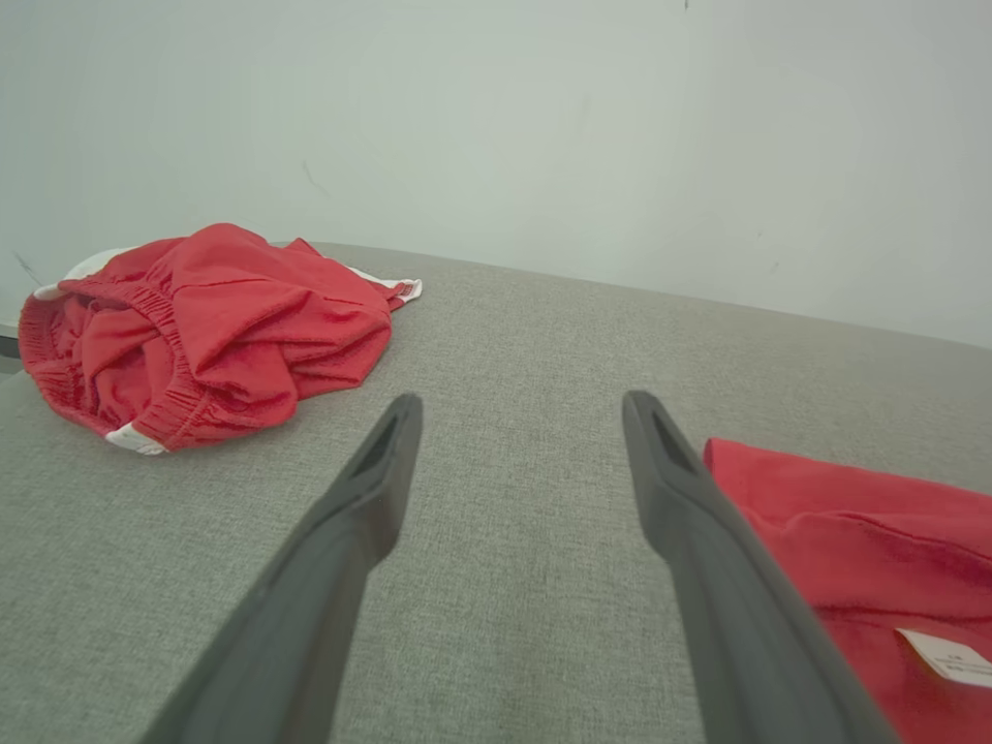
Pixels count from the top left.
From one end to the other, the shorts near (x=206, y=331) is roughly 22.9 cm.
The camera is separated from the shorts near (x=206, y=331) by 23.1 cm.
